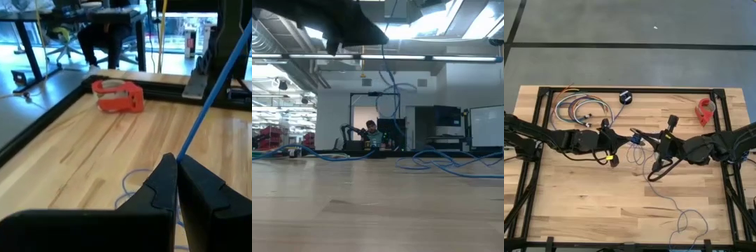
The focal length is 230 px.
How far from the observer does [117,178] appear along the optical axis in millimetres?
351

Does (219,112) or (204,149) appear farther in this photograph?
(219,112)

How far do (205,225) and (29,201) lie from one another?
333mm

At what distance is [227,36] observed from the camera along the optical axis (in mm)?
431

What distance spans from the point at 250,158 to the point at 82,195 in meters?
0.266

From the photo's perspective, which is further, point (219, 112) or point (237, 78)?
point (237, 78)

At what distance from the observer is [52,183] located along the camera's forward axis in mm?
360

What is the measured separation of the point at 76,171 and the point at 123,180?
0.265 ft

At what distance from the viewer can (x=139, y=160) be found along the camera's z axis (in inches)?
14.74

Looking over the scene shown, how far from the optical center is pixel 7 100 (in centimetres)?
234.1

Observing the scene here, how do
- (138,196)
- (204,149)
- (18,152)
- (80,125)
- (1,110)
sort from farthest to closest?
(1,110)
(80,125)
(18,152)
(204,149)
(138,196)

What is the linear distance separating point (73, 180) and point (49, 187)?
3.6cm

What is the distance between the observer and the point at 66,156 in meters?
0.404

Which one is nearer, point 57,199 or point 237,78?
point 57,199

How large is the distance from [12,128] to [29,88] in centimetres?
72.2

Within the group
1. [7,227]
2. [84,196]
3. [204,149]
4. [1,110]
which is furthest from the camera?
[1,110]

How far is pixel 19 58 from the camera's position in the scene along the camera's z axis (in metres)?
3.271

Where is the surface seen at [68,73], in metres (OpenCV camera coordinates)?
(-0.674, -0.616, 2.775)

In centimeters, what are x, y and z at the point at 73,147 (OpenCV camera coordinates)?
(-9.4, 4.0, 41.9)

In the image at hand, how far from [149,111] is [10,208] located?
0.297m

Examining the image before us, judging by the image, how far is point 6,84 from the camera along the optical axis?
2.636 m

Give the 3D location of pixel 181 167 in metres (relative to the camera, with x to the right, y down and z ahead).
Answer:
(0.022, 0.016, 0.087)

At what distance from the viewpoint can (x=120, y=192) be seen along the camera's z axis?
1.080 feet
